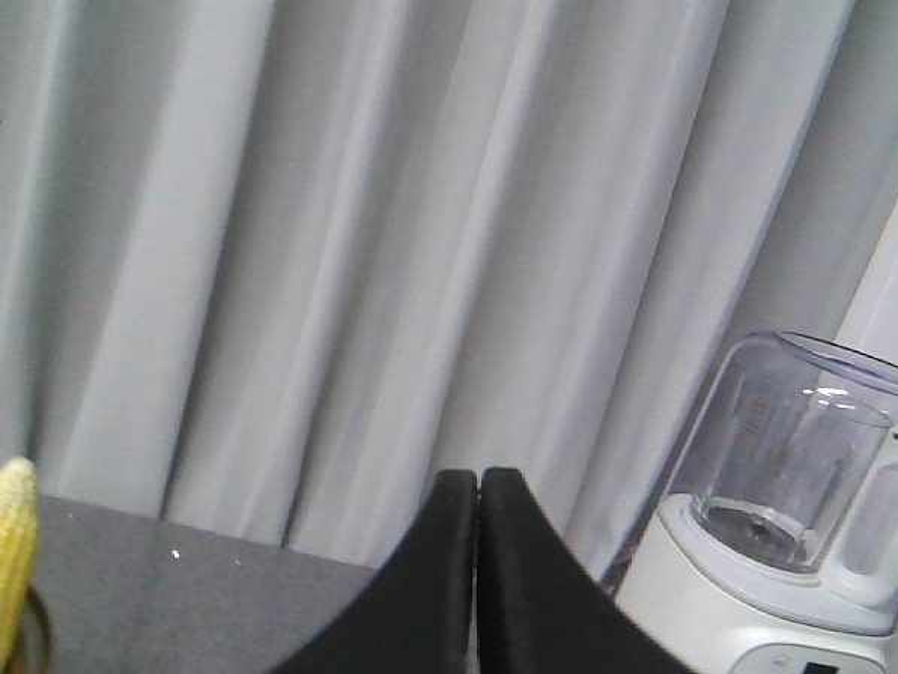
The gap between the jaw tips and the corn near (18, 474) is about 37 cm.
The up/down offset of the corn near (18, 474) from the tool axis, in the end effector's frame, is 14 cm down.
